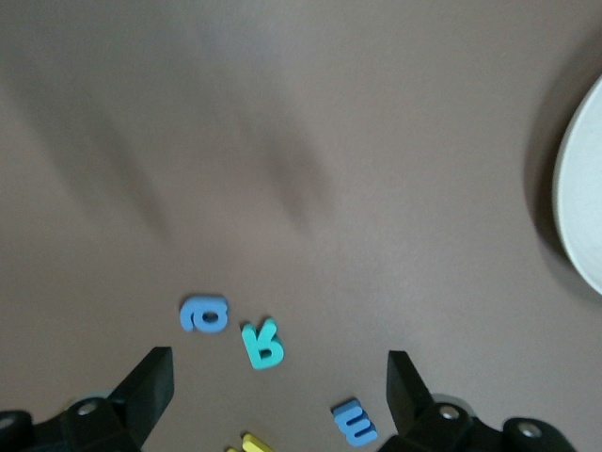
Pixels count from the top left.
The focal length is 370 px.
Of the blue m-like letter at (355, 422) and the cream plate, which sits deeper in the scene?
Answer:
blue m-like letter
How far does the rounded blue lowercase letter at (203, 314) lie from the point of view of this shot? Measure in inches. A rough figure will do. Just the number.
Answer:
10
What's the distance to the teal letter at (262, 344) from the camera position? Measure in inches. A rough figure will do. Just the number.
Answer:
10
